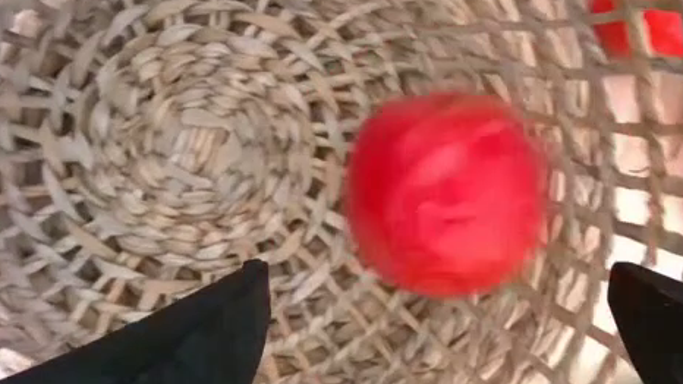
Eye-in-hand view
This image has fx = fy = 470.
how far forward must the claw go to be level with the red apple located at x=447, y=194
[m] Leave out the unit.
0.08

